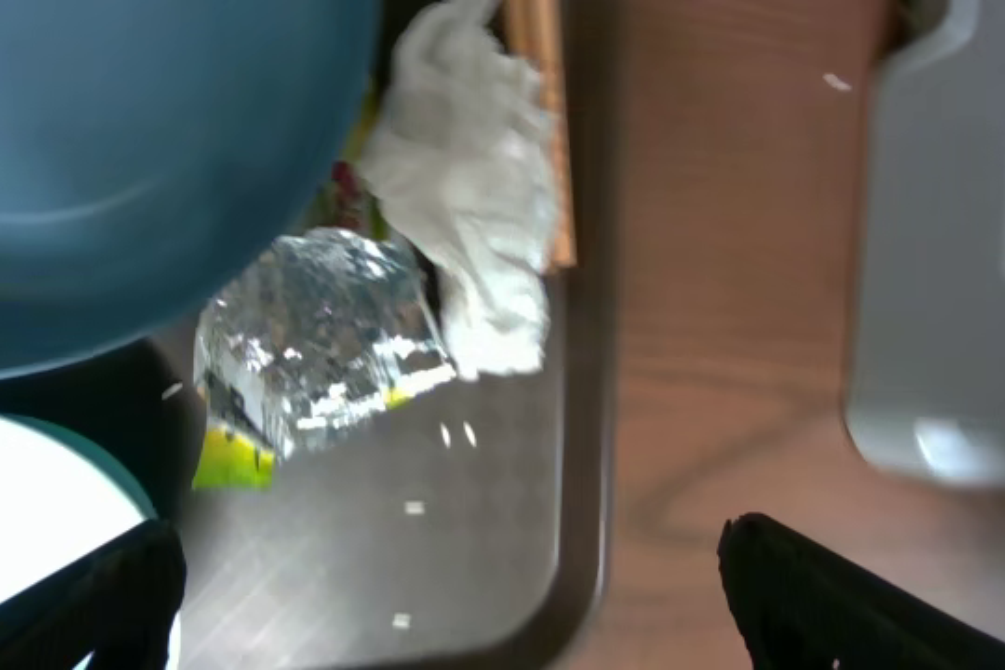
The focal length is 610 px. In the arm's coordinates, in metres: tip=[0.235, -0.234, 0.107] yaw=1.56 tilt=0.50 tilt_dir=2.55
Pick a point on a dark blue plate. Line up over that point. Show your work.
Dark blue plate: at (101, 138)
Spot straight below the gripper: (355, 422)
Offset right in the image ~ -0.076 m
Offset up in the image ~ 0.089 m
Image right, in the arm's axes = (cos(yaw), sin(yaw)) = (cos(1.56), sin(1.56)) = (0.011, 1.000)
Image up, in the arm's axes = (-sin(yaw), cos(yaw)) = (-1.000, 0.011)
Move = offset right * image right + offset up * image up = -0.076 * (0.011, 1.000) + 0.089 * (-1.000, 0.011) = (-0.090, -0.075) m
Target = tip + move = (0.235, -0.234) + (-0.090, -0.075) = (0.145, -0.309) m
Distance to move = sqrt((-0.090)**2 + (-0.075)**2) = 0.117 m
Lined up before the move (within 0.02 m)? 0.117 >= 0.02, so no
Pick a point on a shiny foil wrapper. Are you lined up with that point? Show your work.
Shiny foil wrapper: at (321, 350)
Spot straight below the gripper: (355, 422)
Offset right in the image ~ -0.012 m
Offset up in the image ~ 0.026 m
Image right, in the arm's axes = (cos(yaw), sin(yaw)) = (cos(1.56), sin(1.56)) = (0.011, 1.000)
Image up, in the arm's axes = (-sin(yaw), cos(yaw)) = (-1.000, 0.011)
Move = offset right * image right + offset up * image up = -0.012 * (0.011, 1.000) + 0.026 * (-1.000, 0.011) = (-0.026, -0.012) m
Target = tip + move = (0.235, -0.234) + (-0.026, -0.012) = (0.209, -0.246) m
Distance to move = sqrt((-0.026)**2 + (-0.012)**2) = 0.029 m
Lined up (within 0.02 m)? 0.029 >= 0.02, so no
